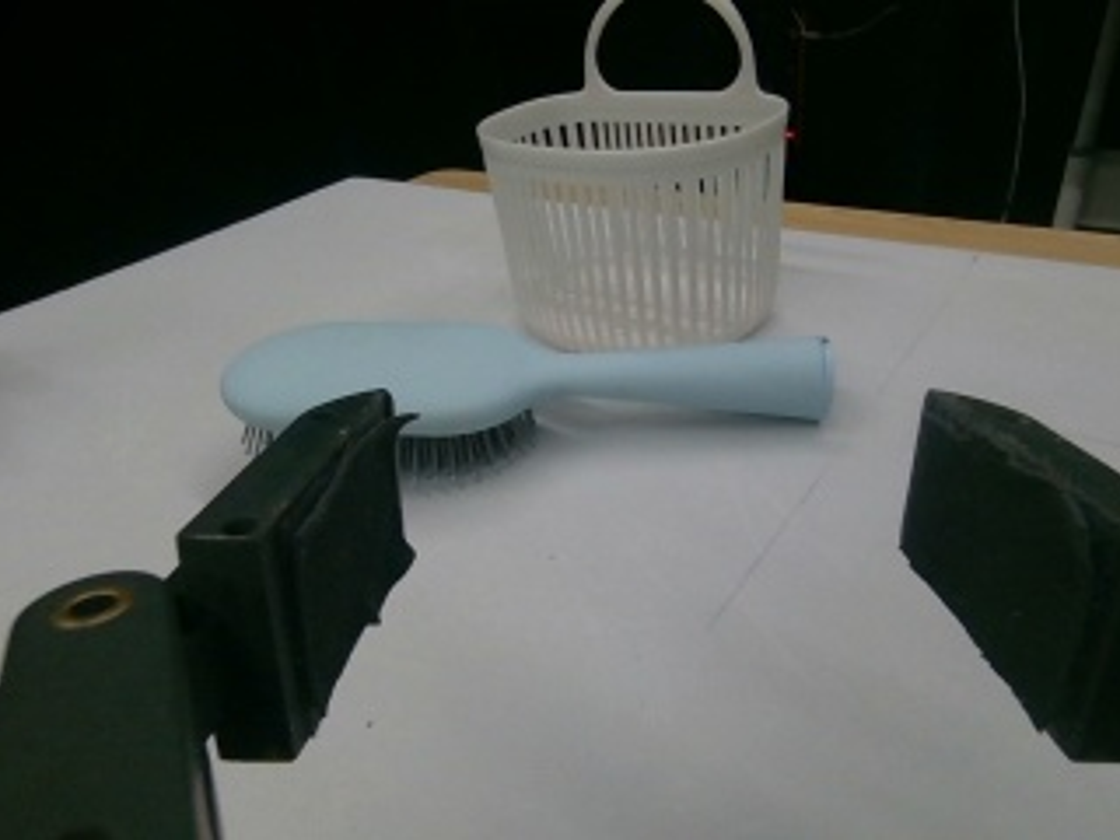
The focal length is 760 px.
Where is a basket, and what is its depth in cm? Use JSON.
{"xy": [635, 173], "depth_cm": 27.5}
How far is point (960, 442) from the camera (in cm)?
8.9
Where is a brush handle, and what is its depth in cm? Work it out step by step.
Location: (761, 376)
Edge pixels: (537, 378), (831, 378)
Size in pixels = 831 - 537 = 294 px
True size ~ 10.3 cm
Depth = focal length * true size / size in pixels = 760 * 10.3 / 294 = 26.6 cm
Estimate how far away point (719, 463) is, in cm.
26.6
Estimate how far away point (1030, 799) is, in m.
0.159
